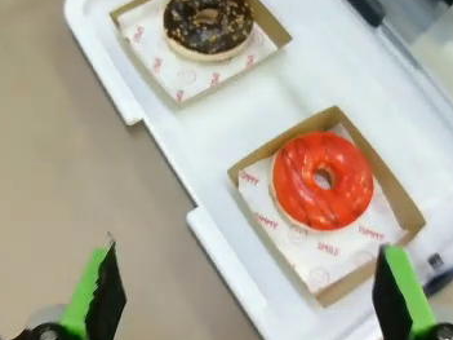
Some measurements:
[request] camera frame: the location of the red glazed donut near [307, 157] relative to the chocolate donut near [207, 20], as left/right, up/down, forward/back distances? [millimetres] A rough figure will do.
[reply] Right 92 millimeters / down 135 millimeters / back 67 millimeters
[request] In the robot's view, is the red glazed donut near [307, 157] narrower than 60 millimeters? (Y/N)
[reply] N
